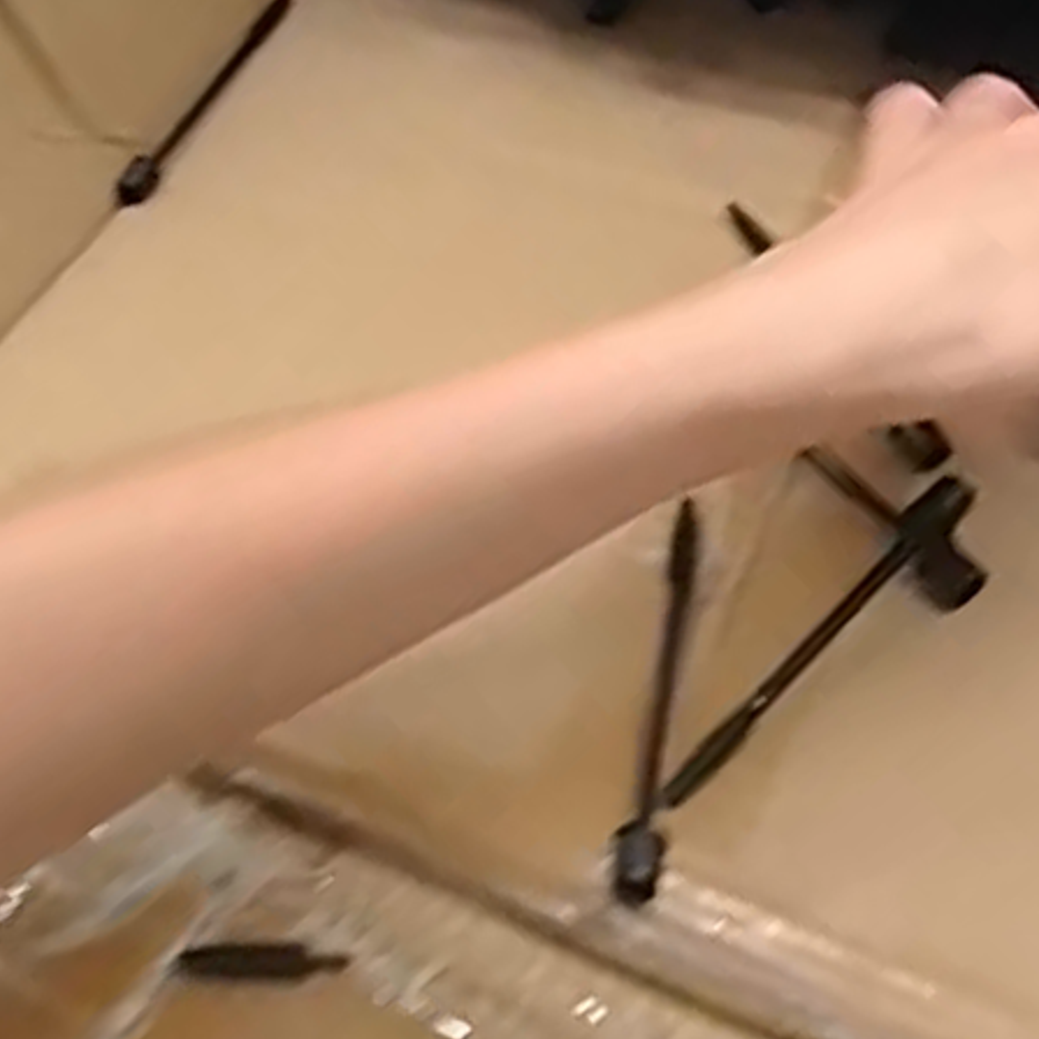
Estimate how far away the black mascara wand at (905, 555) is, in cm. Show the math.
Edge pixels: (962, 483), (672, 813)
Real size ≈ 9.4 cm
Apparent size = √((962 − 672)² + (813 − 483)²) = 439 px
Focal length ≈ 1570 px
Depth = focal length × real size / apparent size = 1570 × 9.4 / 439 = 33.6 cm
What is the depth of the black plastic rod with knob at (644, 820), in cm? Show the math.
Edge pixels: (683, 499), (631, 910)
Real size ≈ 8.8 cm
Apparent size = √((683 − 631)² + (910 − 499)²) = 414 px
Depth = focal length × real size / apparent size = 1570 × 8.8 / 414 = 33.4 cm
